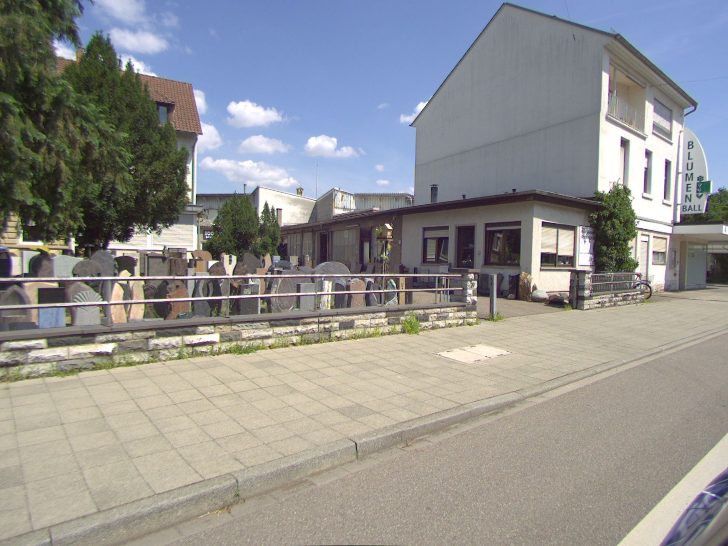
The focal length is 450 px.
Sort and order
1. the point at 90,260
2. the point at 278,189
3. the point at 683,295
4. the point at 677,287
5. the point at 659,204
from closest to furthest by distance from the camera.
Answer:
the point at 90,260, the point at 683,295, the point at 659,204, the point at 677,287, the point at 278,189

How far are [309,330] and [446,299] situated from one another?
469 centimetres

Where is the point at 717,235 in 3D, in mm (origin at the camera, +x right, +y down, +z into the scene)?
(21453, -2213, 27918)

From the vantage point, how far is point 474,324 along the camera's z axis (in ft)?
31.3

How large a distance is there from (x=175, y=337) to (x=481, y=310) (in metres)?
8.18

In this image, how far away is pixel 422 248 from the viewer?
19888 millimetres

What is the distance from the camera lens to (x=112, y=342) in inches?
204

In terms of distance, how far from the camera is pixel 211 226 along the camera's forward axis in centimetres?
1875

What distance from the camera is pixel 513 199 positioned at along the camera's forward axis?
15213mm

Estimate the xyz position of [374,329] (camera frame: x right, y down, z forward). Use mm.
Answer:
(178, 930, 7831)

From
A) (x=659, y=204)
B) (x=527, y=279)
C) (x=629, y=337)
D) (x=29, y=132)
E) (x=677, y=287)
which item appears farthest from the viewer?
(x=677, y=287)

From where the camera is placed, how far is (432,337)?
7.89 meters

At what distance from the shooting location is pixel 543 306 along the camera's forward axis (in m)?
13.4

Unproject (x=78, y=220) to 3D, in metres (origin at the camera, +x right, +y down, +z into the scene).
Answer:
(-9.63, -1.71, 14.98)

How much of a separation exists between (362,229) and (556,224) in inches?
429

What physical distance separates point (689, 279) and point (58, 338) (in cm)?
3101

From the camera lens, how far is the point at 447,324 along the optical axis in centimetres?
913

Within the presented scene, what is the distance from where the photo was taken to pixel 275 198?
43.0 meters

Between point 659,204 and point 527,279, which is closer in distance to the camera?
point 527,279

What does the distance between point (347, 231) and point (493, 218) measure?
11342 millimetres

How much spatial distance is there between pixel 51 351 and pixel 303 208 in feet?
133

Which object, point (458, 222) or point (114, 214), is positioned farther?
point (458, 222)

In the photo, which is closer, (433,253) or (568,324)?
(568,324)
